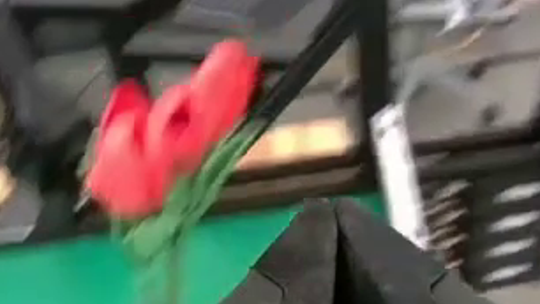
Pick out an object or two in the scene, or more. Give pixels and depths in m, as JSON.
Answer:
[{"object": "pink-red tulips", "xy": [172, 129], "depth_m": 0.216}]

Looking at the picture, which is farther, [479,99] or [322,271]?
[479,99]

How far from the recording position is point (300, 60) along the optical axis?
1.922 ft

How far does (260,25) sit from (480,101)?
5.257 feet

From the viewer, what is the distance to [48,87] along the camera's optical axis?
1.903 feet

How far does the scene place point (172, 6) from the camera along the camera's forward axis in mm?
1035

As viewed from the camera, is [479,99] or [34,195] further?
[479,99]

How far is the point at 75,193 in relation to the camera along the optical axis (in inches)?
24.73

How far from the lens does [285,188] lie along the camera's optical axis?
0.666 m

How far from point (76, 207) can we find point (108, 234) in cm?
4.8

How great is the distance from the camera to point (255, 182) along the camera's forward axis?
26.98 inches

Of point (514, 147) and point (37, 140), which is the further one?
point (514, 147)

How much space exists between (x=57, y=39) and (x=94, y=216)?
0.501 meters

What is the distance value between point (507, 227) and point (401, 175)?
0.650ft

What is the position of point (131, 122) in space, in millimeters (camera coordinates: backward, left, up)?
(-207, 50, 11)

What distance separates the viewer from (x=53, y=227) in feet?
2.103

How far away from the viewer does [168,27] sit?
1000 millimetres

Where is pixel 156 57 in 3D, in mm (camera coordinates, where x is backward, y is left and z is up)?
(-994, 198, 165)
